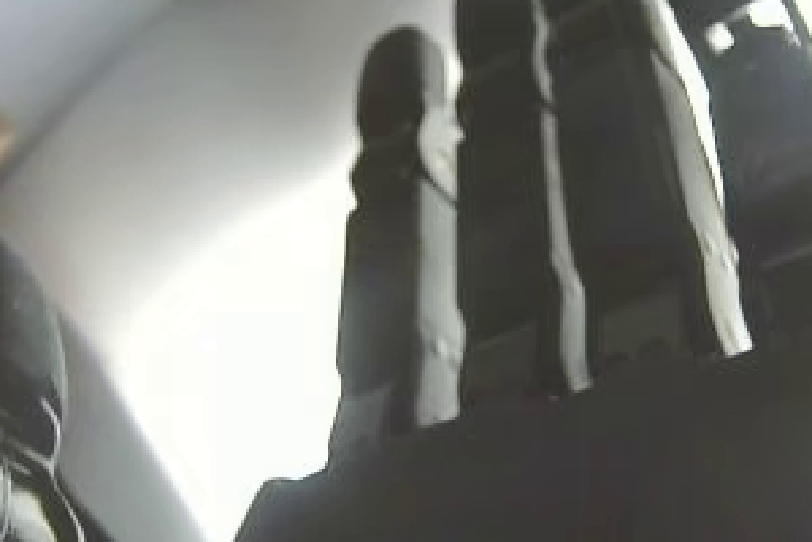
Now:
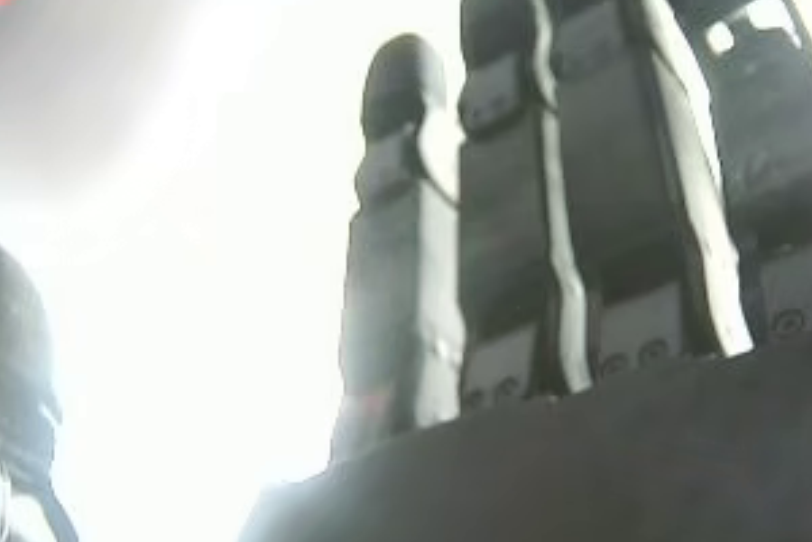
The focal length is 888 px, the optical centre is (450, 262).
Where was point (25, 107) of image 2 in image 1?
[285, 4]
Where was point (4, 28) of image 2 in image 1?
out of view
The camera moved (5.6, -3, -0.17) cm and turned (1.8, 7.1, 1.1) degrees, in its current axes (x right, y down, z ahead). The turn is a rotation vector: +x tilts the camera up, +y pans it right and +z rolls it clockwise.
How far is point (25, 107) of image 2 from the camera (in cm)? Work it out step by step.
Match in image 1: (285, 4)
Lens distortion: small
With the camera's turn undone = (285, 4) rotated by (-1.8, -7.1, -1.1) degrees = (165, 31)
Parallax in x = 165 - 25 = 140 px
Pixels from centre = 165 - 450 = -285 px
Depth = (focal length * move right - pixels from centre * move ahead) / parallax = (888 * 5.6 - (-285) * (-0.17)) / 140 = (4972.8 - 48.45) / 140 = 4924.35 / 140 = 35.2 cm
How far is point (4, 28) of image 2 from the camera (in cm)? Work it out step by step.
Match in image 1: out of view, so can't triangulate
Estimated depth: about 34.7 cm
